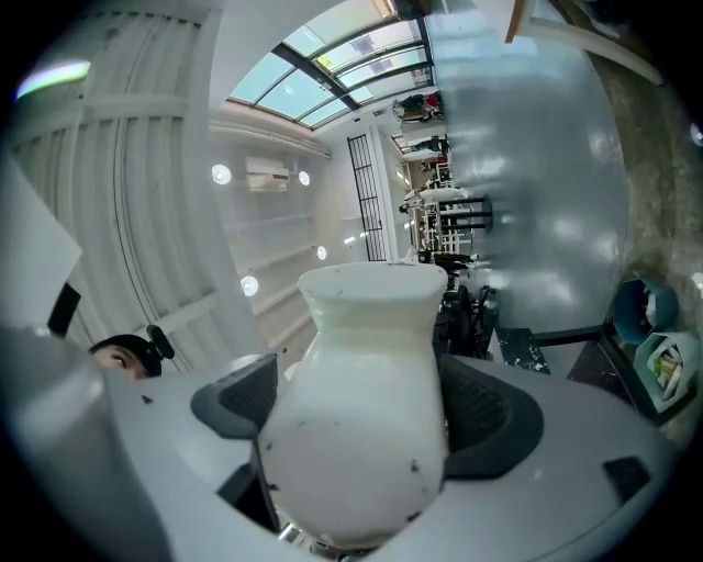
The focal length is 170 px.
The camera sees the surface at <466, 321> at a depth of 6 feet.
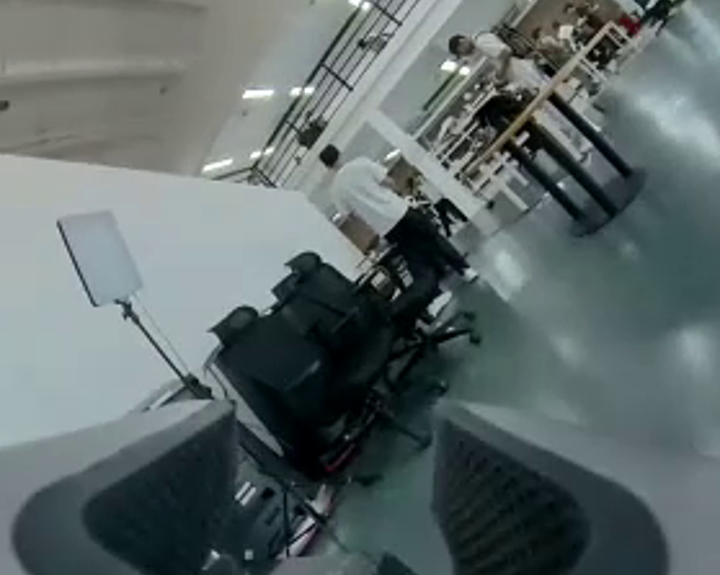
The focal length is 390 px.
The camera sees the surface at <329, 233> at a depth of 16 feet.
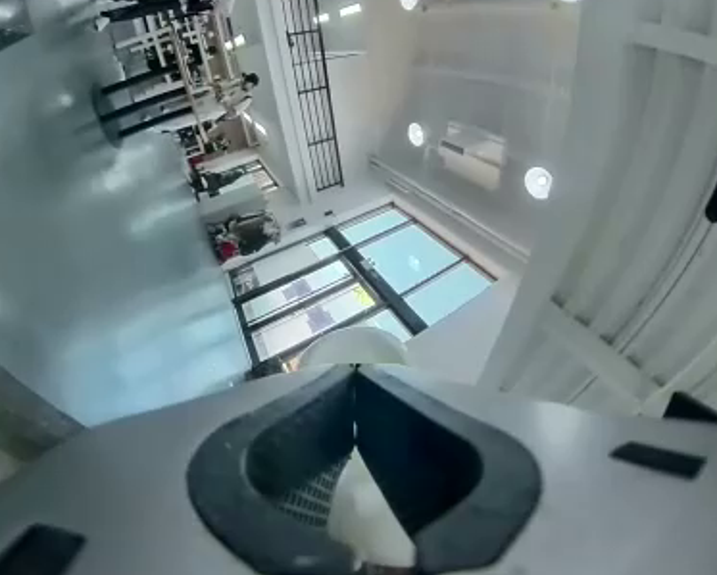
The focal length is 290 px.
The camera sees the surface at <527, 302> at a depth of 7 feet.
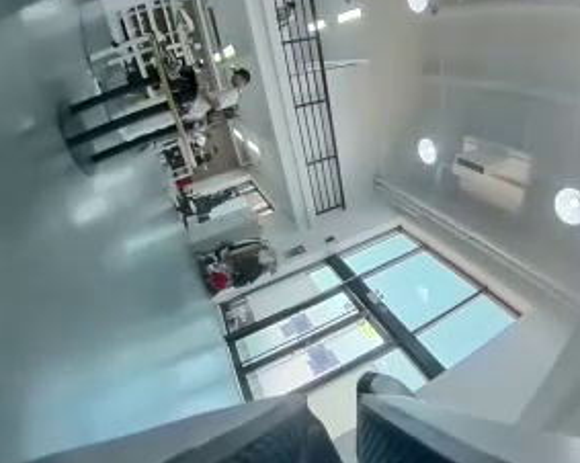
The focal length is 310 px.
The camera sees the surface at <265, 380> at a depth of 16 feet.
